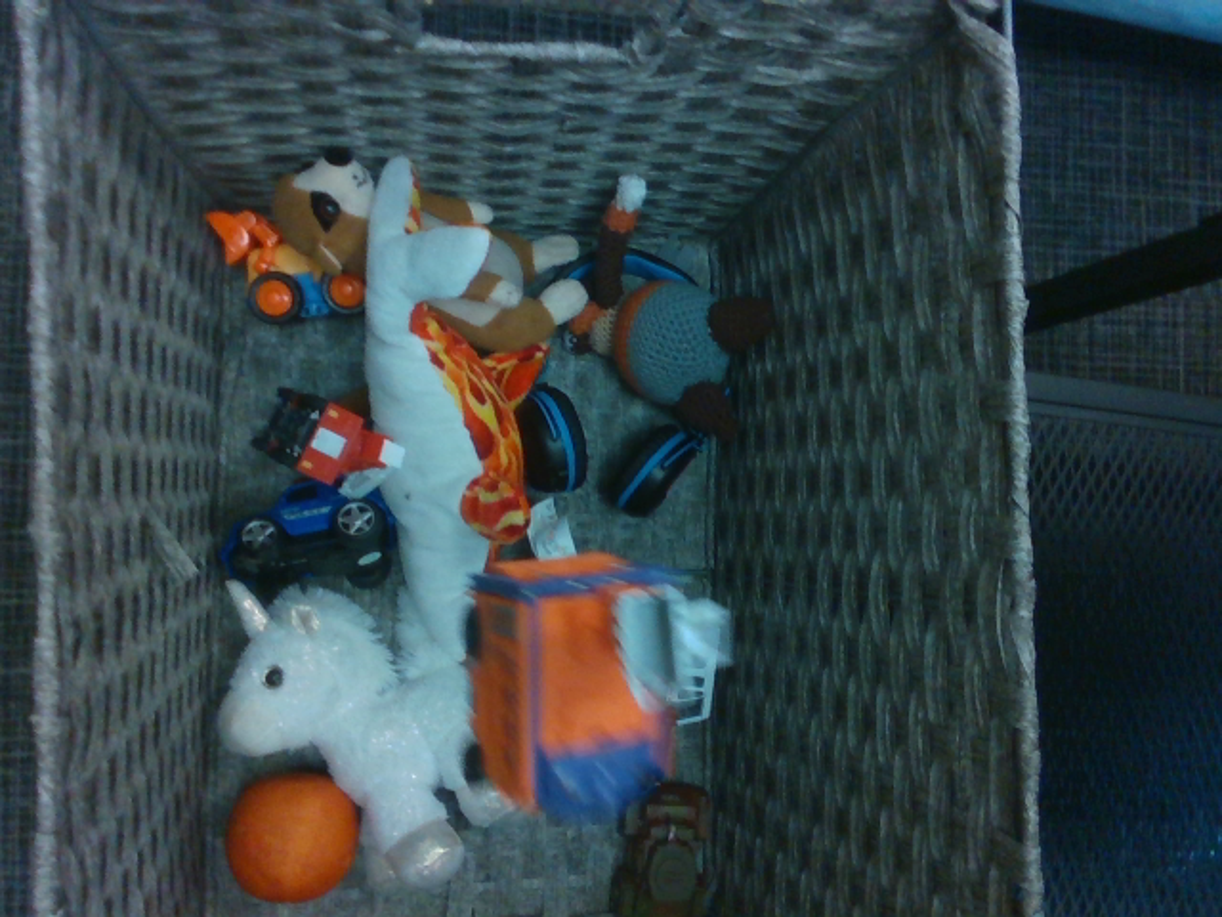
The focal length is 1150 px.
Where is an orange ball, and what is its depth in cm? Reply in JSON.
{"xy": [291, 837], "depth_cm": 67.3}
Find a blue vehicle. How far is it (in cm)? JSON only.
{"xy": [316, 535], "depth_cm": 69.2}
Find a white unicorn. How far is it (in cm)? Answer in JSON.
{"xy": [337, 707], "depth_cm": 69.5}
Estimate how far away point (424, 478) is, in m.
0.670
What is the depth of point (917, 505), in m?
0.541
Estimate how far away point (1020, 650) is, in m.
0.473
